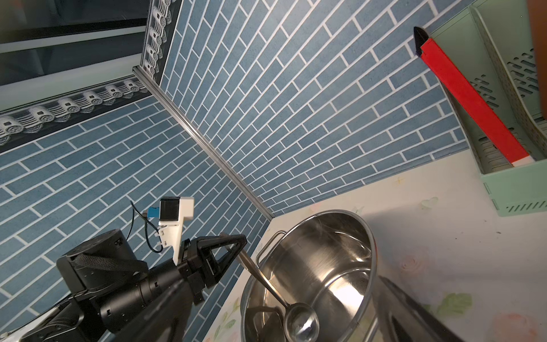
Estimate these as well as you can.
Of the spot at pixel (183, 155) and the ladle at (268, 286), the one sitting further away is the spot at pixel (183, 155).
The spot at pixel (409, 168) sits 600 mm from the camera.
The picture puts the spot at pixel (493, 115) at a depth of 282 mm.
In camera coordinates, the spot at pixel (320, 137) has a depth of 709 mm.
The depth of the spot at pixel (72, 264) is 240 mm.
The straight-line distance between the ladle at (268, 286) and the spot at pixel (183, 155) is 751 mm.
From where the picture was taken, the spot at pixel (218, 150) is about 998 mm away.
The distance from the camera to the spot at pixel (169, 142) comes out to 886 mm.
